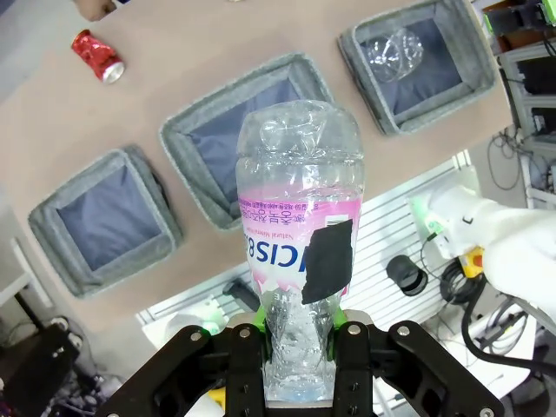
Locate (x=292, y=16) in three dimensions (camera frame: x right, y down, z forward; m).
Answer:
(0.020, -0.377, 0.522)

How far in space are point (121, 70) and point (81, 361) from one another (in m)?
2.085

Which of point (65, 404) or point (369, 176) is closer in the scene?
point (369, 176)

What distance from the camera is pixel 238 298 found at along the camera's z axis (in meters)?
0.783

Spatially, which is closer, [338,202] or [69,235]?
[338,202]

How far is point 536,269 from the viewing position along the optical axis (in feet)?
1.378

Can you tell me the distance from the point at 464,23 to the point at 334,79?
31.9 cm

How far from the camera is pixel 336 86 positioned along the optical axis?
567 mm

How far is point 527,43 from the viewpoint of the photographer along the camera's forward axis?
1330 mm

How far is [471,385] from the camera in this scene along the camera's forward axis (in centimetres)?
7.3

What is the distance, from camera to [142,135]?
0.556 metres

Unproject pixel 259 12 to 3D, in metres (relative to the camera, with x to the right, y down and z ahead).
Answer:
(-0.043, -0.383, 0.514)

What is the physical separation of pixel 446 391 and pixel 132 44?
670 mm

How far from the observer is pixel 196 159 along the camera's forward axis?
566 mm

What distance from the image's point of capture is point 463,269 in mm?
840

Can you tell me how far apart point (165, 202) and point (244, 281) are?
1.114ft

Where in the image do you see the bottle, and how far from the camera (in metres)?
(300,235), 0.100 metres
